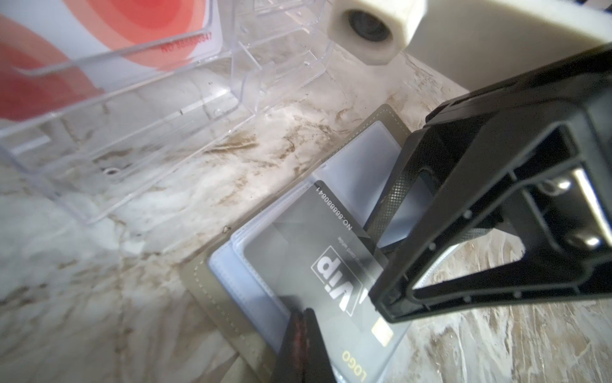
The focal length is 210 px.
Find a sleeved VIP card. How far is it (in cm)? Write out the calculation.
Position in the image: (313, 256)
Endpoints: (280, 215), (393, 351)
Span in the image = √((393 - 280)² + (351 - 215)²) = 177 px
True span ≈ 8.3 cm
Depth = focal length × true span / span in the image = 210 × 8.3 / 177 = 9.8 cm
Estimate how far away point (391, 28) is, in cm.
7.4
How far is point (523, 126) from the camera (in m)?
0.070
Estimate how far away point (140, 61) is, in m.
0.081
